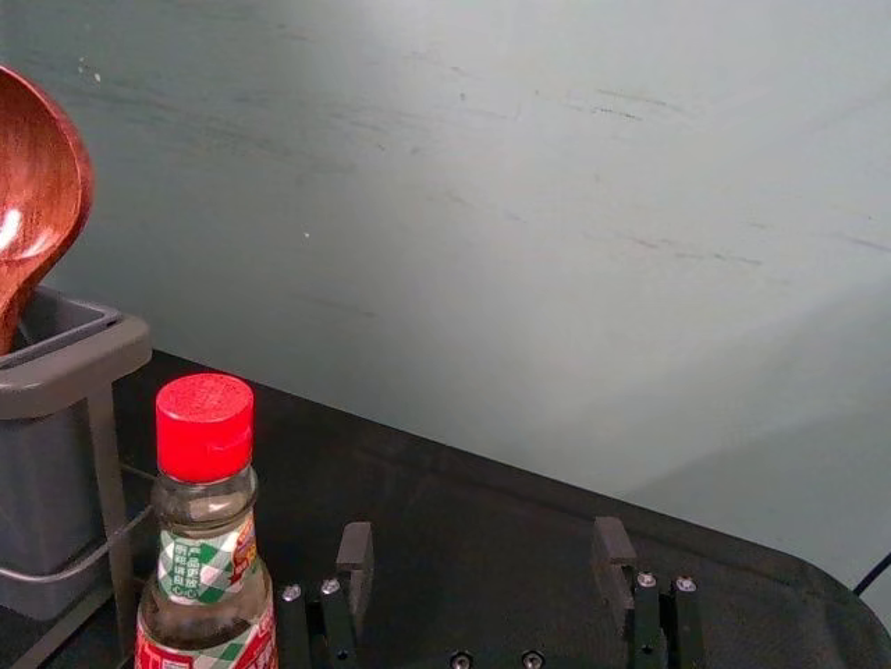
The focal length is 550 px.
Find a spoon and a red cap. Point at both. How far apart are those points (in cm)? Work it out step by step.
Spoon: at (45, 160), depth ≈ 20.1 cm
Red cap: at (202, 410), depth ≈ 16.8 cm
Gap in the image plane ≈ 11.5 cm
Depth gap = 20.1 - 16.8 = 3.3 cm
Distance = √(gap in the image plane² + depth gap²) = √(11.5² + 3.3²) = 12.0 cm
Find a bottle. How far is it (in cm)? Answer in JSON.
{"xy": [205, 606], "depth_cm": 19.3}
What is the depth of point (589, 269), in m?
0.67
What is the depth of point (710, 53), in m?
0.55
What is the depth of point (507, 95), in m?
0.61
